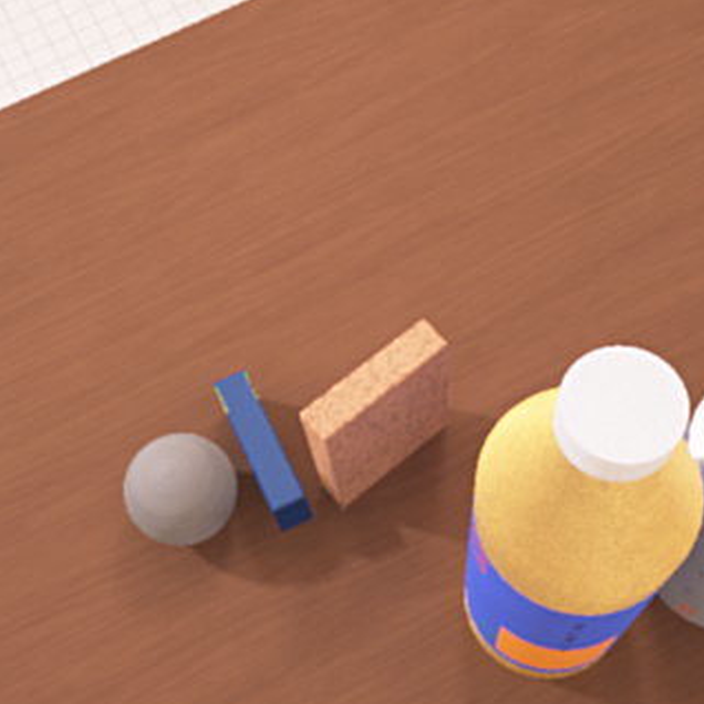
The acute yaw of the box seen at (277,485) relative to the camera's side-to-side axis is 65°.
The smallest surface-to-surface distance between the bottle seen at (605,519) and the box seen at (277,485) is 2.8 inches.
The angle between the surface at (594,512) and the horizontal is 64°.
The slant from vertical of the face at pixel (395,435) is 0°.
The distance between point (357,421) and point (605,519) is 5.4 inches.
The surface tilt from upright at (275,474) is 90°.
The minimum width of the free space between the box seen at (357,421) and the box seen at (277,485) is 0.4 inches.
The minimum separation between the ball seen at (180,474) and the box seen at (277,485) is 0.3 inches.
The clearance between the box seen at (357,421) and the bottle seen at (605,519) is 2.0 inches.
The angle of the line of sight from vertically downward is 27°.
